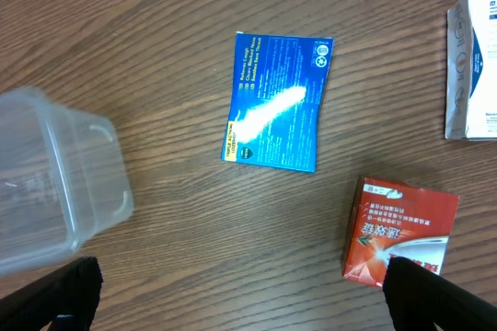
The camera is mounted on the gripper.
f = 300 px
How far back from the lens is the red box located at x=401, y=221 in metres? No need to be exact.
Around 0.23 m.

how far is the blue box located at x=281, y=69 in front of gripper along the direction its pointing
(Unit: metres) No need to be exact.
Around 0.19 m.

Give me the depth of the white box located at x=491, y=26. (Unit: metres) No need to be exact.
Around 0.21 m.

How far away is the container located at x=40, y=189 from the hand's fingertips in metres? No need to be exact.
Around 0.34 m.

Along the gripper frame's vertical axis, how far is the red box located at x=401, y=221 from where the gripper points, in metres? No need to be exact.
Down: 0.07 m.

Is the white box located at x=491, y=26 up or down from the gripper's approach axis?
Up.

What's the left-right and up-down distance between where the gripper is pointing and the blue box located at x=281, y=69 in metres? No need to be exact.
Right: 0.03 m / up: 0.04 m.

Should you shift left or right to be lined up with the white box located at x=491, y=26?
Right.

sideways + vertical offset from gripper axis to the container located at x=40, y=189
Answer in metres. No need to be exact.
Left: 0.23 m / down: 0.10 m.

